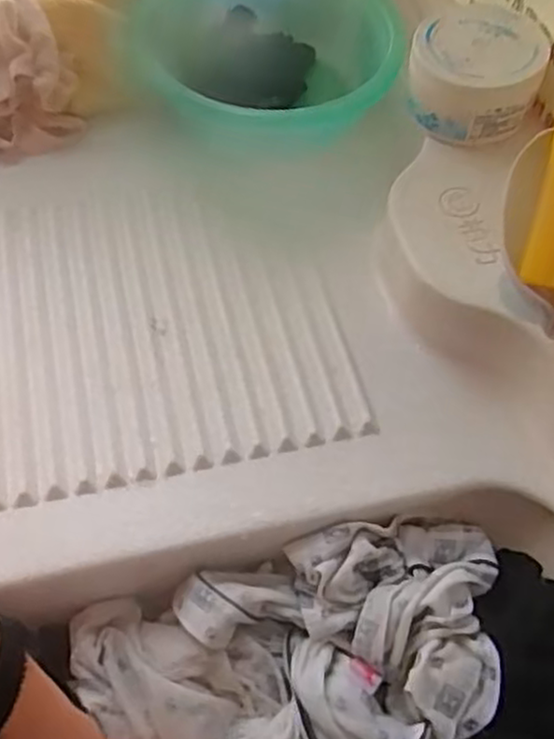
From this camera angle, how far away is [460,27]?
0.54 metres

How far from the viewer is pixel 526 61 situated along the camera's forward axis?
0.52 meters

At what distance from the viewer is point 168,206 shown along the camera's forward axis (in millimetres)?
587

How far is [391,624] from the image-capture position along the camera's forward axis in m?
0.45

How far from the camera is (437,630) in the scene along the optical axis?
451mm

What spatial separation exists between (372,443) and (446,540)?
84 millimetres

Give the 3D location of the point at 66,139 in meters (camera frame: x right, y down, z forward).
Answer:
(-0.185, -0.201, 0.617)

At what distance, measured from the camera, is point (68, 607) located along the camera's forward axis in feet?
1.58

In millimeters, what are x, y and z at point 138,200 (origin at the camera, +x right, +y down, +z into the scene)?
(-115, -140, 588)

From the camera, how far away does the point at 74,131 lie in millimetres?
618

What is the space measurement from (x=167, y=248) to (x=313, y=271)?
11.6cm

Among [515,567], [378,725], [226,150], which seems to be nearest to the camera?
[378,725]

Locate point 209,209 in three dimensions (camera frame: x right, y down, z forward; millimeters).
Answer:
(-56, -131, 584)

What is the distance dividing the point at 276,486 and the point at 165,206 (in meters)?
0.26

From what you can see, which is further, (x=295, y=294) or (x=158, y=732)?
(x=295, y=294)

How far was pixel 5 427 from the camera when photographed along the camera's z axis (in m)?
0.48

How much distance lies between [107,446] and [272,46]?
438mm

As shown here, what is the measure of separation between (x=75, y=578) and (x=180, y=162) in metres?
0.35

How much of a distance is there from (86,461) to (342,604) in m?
0.19

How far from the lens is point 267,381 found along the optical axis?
0.51 meters

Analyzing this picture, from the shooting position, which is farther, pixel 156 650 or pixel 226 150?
pixel 226 150

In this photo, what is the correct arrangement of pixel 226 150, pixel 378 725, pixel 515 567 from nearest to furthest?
1. pixel 378 725
2. pixel 515 567
3. pixel 226 150
